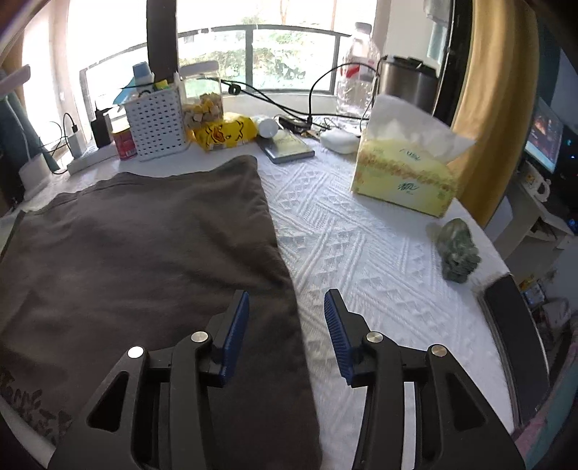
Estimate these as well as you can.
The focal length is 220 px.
pixel (x=362, y=231) depth from viewpoint: 20.3 centimeters
more remote of pixel (x=303, y=166) and pixel (x=292, y=414): pixel (x=303, y=166)
Euclidean distance pixel (x=362, y=231) to pixel (x=303, y=166): 12.6 centimeters
closer to viewer pixel (x=287, y=85) vs pixel (x=368, y=174): pixel (x=368, y=174)
farthest of pixel (x=108, y=289) and pixel (x=413, y=169): pixel (x=413, y=169)
straight-line distance pixel (x=413, y=169) to pixel (x=292, y=414): 23.1 centimeters
